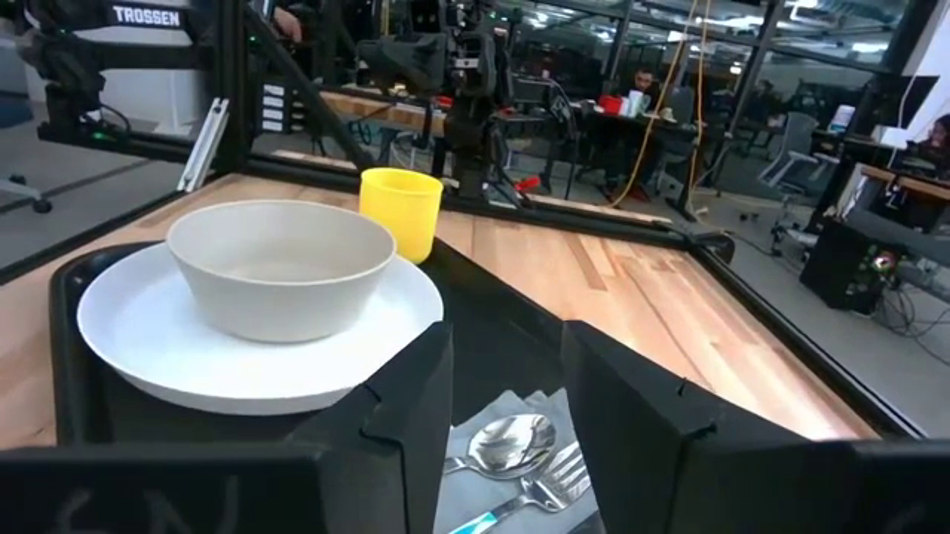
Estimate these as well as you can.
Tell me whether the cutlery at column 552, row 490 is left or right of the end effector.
Right for the cutlery at column 552, row 490.
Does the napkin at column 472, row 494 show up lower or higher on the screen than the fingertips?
The napkin at column 472, row 494 is lower in the picture.
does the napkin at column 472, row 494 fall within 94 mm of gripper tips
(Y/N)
N
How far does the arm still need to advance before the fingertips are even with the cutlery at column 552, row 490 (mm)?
Roughly 126 mm ahead of the tips.
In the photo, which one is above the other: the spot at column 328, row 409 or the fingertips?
In the photo, the fingertips are above the spot at column 328, row 409.
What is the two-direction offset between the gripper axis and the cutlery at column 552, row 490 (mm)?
It's 37 mm to the right and 171 mm down.
